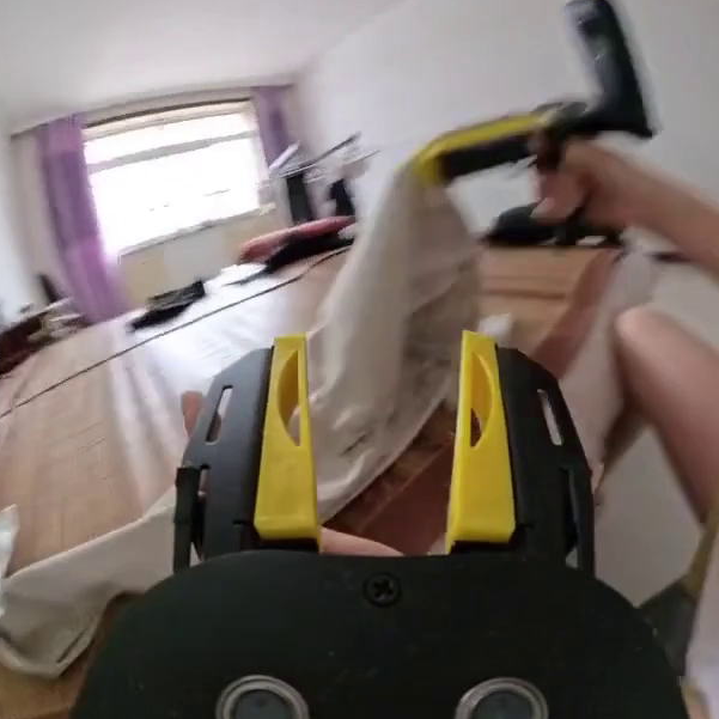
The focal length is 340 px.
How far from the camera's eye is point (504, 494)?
0.070m

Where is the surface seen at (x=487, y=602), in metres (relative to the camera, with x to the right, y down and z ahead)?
(0.020, 0.041, 0.046)

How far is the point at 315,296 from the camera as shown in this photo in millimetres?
1176

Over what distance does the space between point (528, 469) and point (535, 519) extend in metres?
0.013

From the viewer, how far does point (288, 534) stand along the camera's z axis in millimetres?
67

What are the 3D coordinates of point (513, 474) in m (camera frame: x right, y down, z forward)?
(0.037, 0.028, 0.074)

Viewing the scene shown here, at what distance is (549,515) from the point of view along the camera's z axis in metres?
0.065

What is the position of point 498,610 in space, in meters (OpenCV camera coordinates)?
(0.022, 0.042, 0.044)

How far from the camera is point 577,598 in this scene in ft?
0.141

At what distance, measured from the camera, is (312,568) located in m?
0.053

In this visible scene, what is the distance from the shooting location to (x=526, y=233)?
1002mm

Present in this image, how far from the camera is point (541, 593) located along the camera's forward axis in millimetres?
45

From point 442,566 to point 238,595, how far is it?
0.116 ft

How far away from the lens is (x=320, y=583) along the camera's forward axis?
5.0 centimetres
